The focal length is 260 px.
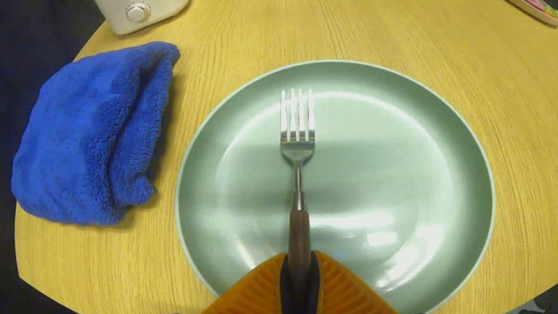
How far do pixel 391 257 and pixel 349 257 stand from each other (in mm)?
26

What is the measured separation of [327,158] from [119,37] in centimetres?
35.7

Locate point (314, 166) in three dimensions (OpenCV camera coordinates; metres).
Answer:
(0.023, 0.007, 0.167)

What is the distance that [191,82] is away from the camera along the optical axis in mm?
224

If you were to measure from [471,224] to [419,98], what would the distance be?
4.20 inches

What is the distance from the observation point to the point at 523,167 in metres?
0.146

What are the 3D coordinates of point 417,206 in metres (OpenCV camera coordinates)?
(0.087, 0.036, 0.147)

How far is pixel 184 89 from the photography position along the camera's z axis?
0.724 feet

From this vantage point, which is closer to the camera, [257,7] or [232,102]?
[232,102]

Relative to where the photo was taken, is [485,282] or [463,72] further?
[463,72]

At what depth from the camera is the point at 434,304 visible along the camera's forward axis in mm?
105

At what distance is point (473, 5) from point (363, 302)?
476 millimetres

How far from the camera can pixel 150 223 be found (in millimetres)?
168

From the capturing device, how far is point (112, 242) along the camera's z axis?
163 millimetres

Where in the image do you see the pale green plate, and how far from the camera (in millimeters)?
(425, 175), 153 millimeters

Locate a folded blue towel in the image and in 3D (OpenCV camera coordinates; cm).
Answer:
[94, 132], at (-12.2, -1.8, 14.1)

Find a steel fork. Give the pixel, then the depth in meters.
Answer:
(297, 137), 0.173 meters

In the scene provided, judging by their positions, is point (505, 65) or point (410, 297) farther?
point (505, 65)

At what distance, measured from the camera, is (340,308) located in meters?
0.082

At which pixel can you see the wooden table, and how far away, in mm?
(503, 65), 198 mm

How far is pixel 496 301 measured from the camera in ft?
0.344
